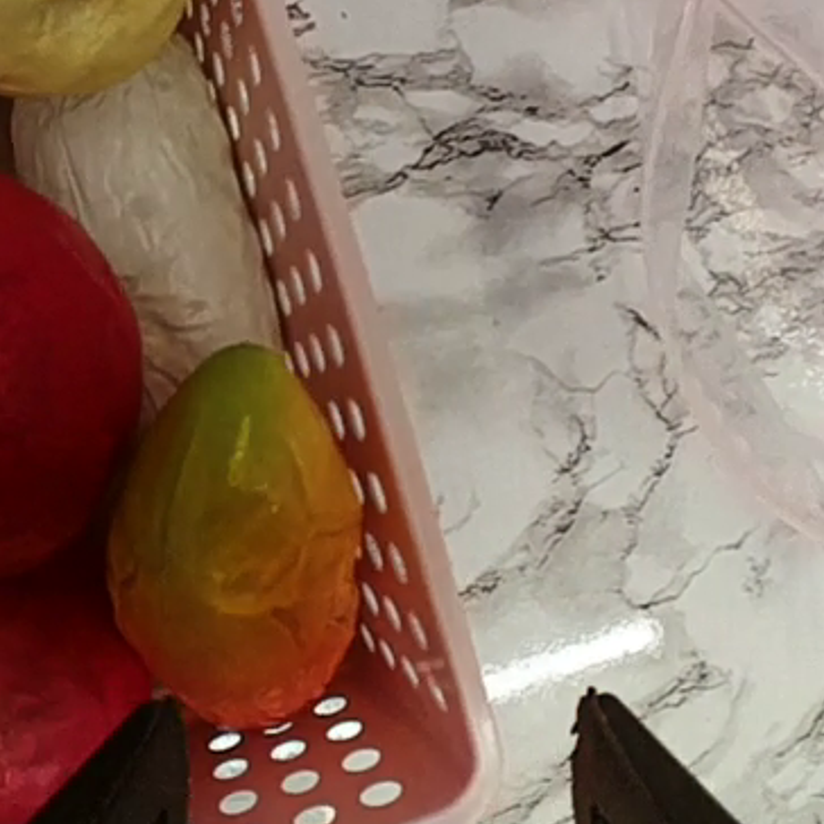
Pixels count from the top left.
As the image shows it, is the mango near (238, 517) left or right of the pink basket near (381, 775)?
A: right
B: left
B
Can you tell me whether the gripper should move up or down in the image to get closer to the mango?
A: up
B: down
A
If the mango were slid to the pink basket near (381, 775), which way would it move in the image, down or up?
A: down
B: up
A
